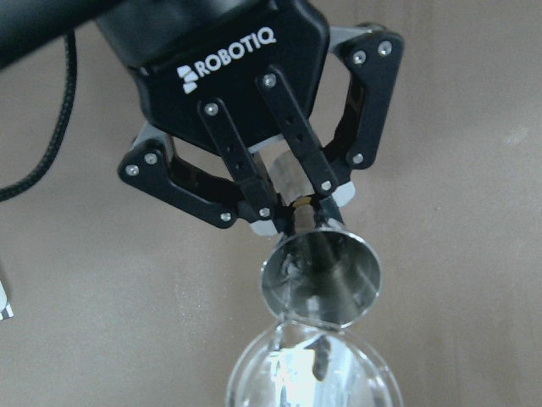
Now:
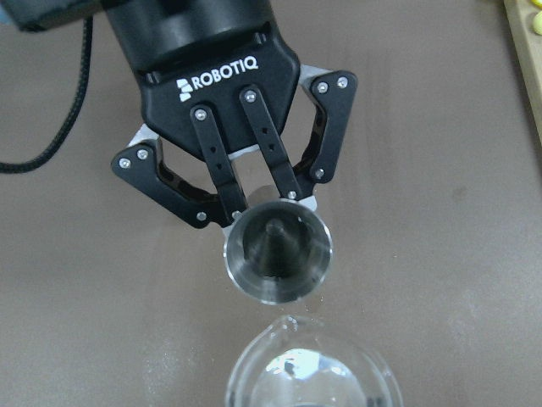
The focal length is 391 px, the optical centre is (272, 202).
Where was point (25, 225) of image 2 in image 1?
[47, 197]
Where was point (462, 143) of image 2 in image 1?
[525, 73]
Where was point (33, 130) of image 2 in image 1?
[36, 95]
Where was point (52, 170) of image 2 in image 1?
[63, 138]
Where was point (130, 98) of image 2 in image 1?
hidden
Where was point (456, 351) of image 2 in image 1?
[504, 305]
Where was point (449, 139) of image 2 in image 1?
[508, 69]
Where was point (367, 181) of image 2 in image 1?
[408, 126]
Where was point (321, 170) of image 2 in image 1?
[359, 155]
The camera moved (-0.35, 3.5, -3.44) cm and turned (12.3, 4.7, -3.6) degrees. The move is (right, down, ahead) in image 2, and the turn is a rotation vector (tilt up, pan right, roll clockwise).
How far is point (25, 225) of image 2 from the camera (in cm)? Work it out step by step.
Same point in image 1: (47, 197)
Lens distortion: small
With the camera's turn undone = (47, 197) rotated by (-12.3, -4.7, 3.6) degrees = (-4, 268)
Disparity in y = 268 - 225 = 43 px
Pixels from centre = 268 - 202 = 66 px
Depth = (focal length * move down - pixels from centre * move ahead) / disparity = (391 * 3.5 - 66 * (-3.44)) / 43 = (1368.5 - (-227.04)) / 43 = 1595.54 / 43 = 37.1 cm
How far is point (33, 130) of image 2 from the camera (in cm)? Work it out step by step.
Same point in image 1: (36, 95)
Lens distortion: small
With the camera's turn undone = (36, 95) rotated by (-12.3, -4.7, 3.6) degrees = (5, 163)
Disparity in y = 163 - 130 = 33 px
Pixels from centre = 163 - 202 = -39 px
Depth = (focal length * move down - pixels from centre * move ahead) / disparity = (391 * 3.5 - (-39) * (-3.44)) / 33 = (1368.5 - 134.16) / 33 = 1234.34 / 33 = 37.4 cm
